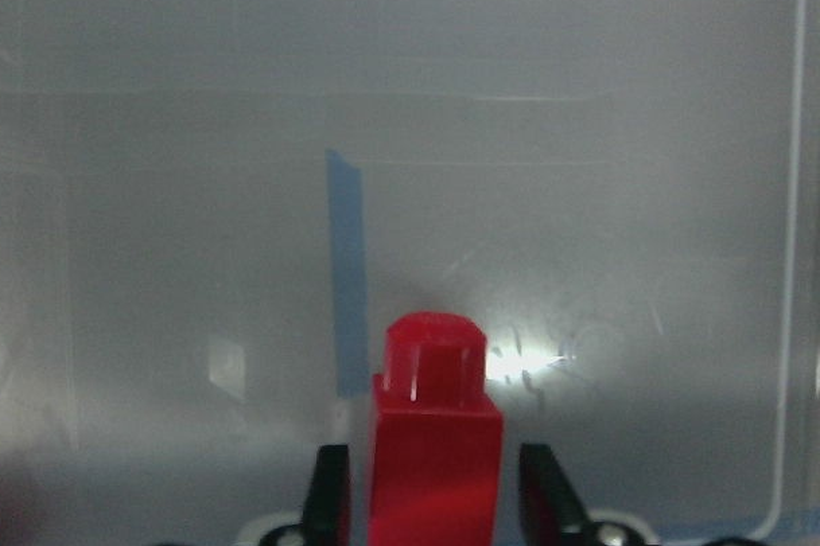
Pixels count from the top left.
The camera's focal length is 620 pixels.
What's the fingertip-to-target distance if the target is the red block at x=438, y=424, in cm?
Approx. 1.7 cm
